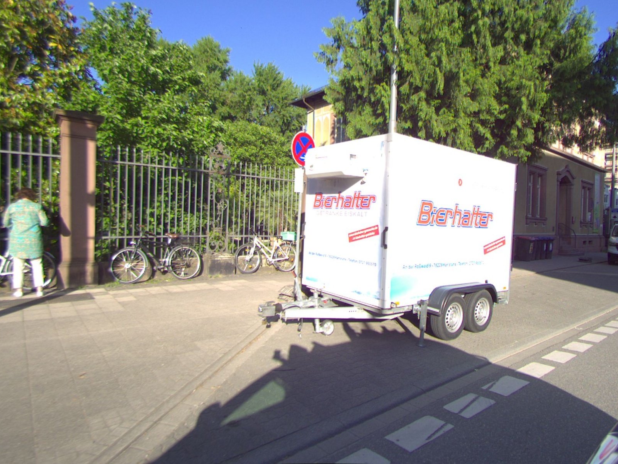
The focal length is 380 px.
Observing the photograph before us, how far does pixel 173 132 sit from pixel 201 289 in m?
3.59

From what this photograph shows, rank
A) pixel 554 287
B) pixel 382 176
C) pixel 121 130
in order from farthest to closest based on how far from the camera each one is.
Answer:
1. pixel 554 287
2. pixel 121 130
3. pixel 382 176

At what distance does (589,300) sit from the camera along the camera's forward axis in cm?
799

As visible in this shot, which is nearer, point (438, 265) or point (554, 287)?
point (438, 265)

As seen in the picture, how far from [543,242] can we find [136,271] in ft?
58.1

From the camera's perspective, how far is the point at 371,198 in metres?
4.82

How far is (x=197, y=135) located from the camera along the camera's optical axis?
9.57 meters

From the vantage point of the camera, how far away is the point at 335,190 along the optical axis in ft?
17.8

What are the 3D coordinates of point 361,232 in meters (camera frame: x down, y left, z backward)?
(0.00, -0.69, -4.96)

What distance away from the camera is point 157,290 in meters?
7.03

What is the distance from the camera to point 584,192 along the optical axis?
2403 cm

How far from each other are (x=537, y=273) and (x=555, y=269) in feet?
6.90

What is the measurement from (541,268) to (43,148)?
590 inches

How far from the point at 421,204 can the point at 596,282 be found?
894cm

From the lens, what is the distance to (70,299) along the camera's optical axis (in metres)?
6.29

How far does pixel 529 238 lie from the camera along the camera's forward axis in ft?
55.0

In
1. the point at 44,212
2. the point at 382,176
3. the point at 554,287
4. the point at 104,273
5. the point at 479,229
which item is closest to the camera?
the point at 382,176

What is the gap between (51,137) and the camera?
285 inches

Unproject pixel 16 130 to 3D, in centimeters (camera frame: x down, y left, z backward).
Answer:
(-204, 610, -828)

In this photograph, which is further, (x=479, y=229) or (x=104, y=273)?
(x=104, y=273)

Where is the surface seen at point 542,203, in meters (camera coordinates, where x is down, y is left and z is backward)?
(-1.51, -12.65, -20.21)

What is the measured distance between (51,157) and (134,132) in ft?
6.59

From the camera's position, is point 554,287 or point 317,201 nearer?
point 317,201
